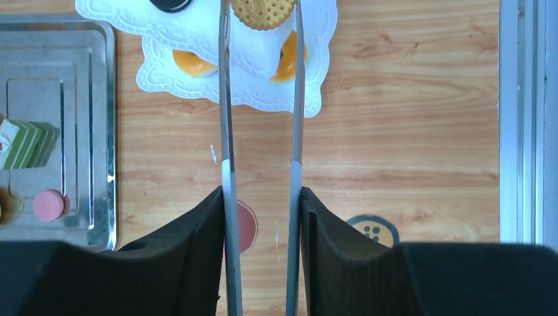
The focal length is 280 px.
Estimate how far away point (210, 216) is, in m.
0.10
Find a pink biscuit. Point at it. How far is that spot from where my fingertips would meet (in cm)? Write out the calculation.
Where the fingertips would meet: pixel (265, 193), depth ≈ 14.9 cm
Pink biscuit: pixel (49, 200), depth ≈ 40.5 cm
Forward = object depth - fingertip depth = 40.5 - 14.9 = 25.6 cm
Right of the fingertips ≈ -32.2 cm
Down from the fingertips ≈ 4.4 cm
Distance = √(forward² + right² + down²) = √(25.6² + (-32.2)² + 4.4²) = 41.4 cm
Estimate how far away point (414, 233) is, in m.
0.38
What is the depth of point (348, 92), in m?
0.38
